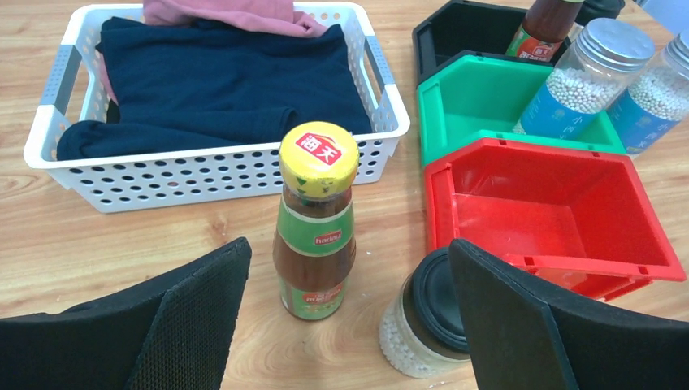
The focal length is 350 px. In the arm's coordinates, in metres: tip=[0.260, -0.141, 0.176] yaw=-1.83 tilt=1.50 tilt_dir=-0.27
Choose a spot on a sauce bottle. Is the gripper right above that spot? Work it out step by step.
Sauce bottle: at (314, 244)
Going straight down, the gripper lands at: (330, 340)
Error right in the picture: about -0.015 m
Error up in the picture: about 0.011 m
Picture right, in the arm's axes = (cos(yaw), sin(yaw)) = (cos(-1.83), sin(-1.83)) = (-0.256, -0.967)
Picture up, in the arm's axes = (-sin(yaw), cos(yaw)) = (0.967, -0.256)
Move = error right * picture right + error up * picture up = -0.015 * (-0.256, -0.967) + 0.011 * (0.967, -0.256) = (0.014, 0.012) m
Goal = tip + move = (0.260, -0.141) + (0.014, 0.012) = (0.274, -0.129) m
Length of the move = sqrt(0.014^2 + 0.012^2) = 0.018 m
Lined up (within 0.02 m)? 0.018 < 0.02, so yes
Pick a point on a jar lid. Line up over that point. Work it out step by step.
Jar lid: at (613, 42)
Going straight down, the gripper lands at: (330, 340)
Error right in the picture: about 0.214 m
Error up in the picture: about 0.203 m
Picture right, in the arm's axes = (cos(yaw), sin(yaw)) = (cos(-1.83), sin(-1.83)) = (-0.256, -0.967)
Picture up, in the arm's axes = (-sin(yaw), cos(yaw)) = (0.967, -0.256)
Move = error right * picture right + error up * picture up = 0.214 * (-0.256, -0.967) + 0.203 * (0.967, -0.256) = (0.142, -0.259) m
Goal = tip + move = (0.260, -0.141) + (0.142, -0.259) = (0.402, -0.400) m
Length of the move = sqrt(0.142^2 + (-0.259)^2) = 0.295 m
Lined up to begin with (within 0.02 m)? 0.295 >= 0.02, so no
